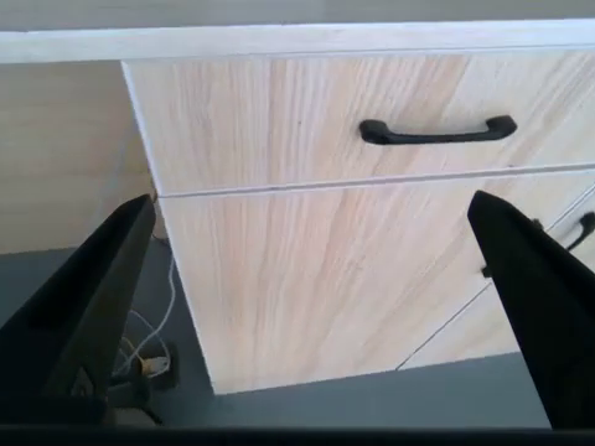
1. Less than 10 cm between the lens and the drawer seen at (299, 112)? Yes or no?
No
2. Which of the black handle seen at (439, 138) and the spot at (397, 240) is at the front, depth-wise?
The black handle seen at (439, 138), it seems.
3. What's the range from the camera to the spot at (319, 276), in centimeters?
Maybe 57.0 cm.
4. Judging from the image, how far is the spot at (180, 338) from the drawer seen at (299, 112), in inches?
It comes to 35.9 in.
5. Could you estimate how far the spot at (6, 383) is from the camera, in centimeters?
6.0 cm from the camera.
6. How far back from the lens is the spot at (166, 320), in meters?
Looks like 1.091 m.
